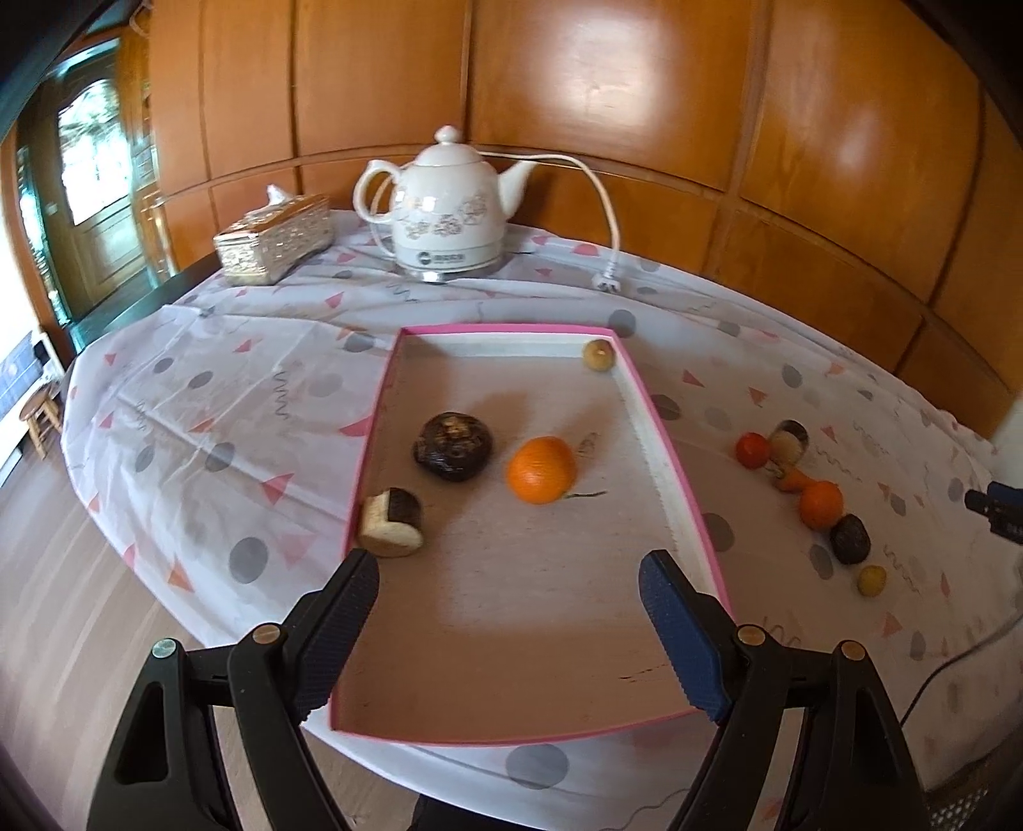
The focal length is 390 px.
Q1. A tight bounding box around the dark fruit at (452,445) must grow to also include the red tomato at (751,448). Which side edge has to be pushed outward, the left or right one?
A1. Right.

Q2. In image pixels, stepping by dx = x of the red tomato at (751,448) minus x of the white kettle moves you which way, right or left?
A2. Right.

